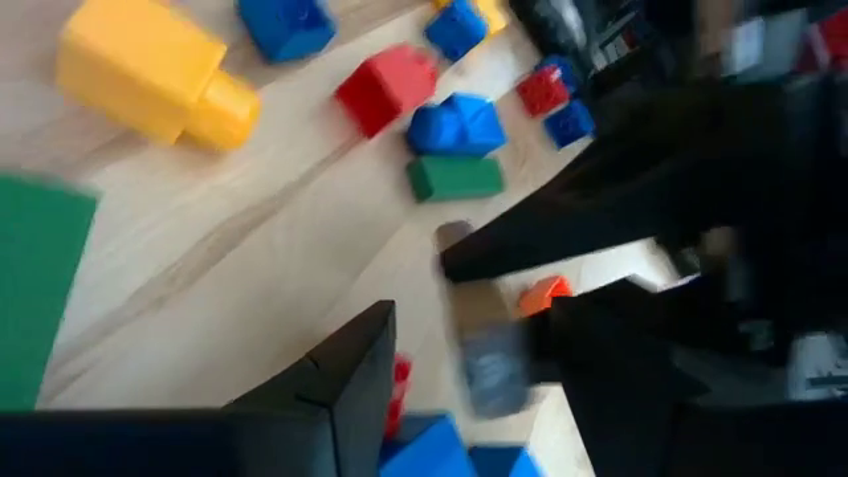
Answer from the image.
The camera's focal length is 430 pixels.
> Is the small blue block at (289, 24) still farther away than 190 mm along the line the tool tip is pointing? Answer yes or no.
No
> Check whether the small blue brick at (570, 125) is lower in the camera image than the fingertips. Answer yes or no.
No.
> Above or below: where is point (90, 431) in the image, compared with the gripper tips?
Point (90, 431) appears below the gripper tips in the image.
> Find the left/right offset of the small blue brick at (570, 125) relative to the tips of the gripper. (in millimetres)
It comes to 117 mm right.
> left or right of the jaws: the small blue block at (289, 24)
That's left.
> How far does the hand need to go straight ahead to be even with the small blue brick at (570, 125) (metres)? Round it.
Close to 0.30 m.
